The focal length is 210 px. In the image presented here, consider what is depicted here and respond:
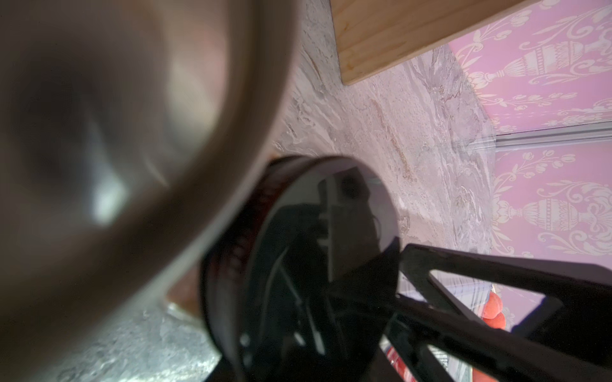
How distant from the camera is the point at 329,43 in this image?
0.188 metres

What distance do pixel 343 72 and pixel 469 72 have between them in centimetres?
42.0

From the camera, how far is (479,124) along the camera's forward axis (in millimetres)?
509

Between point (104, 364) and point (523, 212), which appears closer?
point (104, 364)

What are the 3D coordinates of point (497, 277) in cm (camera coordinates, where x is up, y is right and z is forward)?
(-3.8, 8.7, 9.6)

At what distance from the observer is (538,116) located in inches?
21.55

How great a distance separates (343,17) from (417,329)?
0.691 ft

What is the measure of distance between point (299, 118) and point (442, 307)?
0.467 feet

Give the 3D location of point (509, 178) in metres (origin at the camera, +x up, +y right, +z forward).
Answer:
(0.026, 0.628, 0.654)

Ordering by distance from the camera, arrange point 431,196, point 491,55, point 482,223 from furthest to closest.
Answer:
1. point 482,223
2. point 491,55
3. point 431,196

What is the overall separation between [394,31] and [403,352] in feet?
0.595

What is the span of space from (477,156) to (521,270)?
0.524 m

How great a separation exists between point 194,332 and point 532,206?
2.820ft

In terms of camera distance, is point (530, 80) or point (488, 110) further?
point (488, 110)

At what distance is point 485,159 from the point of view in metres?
0.551

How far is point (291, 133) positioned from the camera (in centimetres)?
16.2

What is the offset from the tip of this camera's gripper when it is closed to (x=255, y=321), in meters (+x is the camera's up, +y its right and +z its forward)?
(0.018, -0.013, -0.040)

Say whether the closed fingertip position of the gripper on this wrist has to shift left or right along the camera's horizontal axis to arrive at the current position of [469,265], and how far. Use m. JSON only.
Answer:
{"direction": "right", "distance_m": 0.077}

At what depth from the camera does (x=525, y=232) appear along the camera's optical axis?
607 millimetres

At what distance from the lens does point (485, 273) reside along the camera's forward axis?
3.83 inches

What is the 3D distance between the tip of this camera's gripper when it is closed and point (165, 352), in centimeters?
7.9

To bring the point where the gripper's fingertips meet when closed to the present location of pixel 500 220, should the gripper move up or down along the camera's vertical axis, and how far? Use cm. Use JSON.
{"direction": "down", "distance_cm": 4.3}

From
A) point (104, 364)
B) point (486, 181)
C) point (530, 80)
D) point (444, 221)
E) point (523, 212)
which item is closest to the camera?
point (104, 364)

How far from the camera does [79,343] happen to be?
0.298ft

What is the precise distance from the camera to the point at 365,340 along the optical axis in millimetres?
68

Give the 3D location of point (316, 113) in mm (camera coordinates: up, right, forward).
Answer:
(58, 11, 178)
